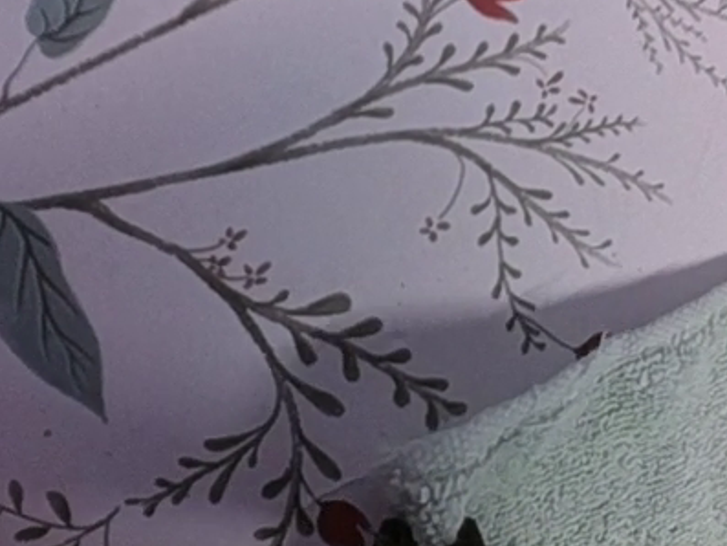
Query: What's the distance to the surface at [99, 294] from the camera position?
Result: 0.09 metres
Query: What's the distance between the surface at [86, 215] and the surface at [152, 43]?
Result: 0.03 metres
Query: What depth does the camera see the surface at [284, 515] at?
Result: 0.10 metres
Query: Can you see whether the surface at [86, 215] or the surface at [596, 279] is farther from the camera?
Result: The surface at [596, 279]
Query: Along the viewing direction, how far away is the surface at [466, 8]?
Result: 0.11 metres
Query: Estimate the distance that separates the surface at [596, 279] and the surface at [284, 515].
Result: 0.07 metres
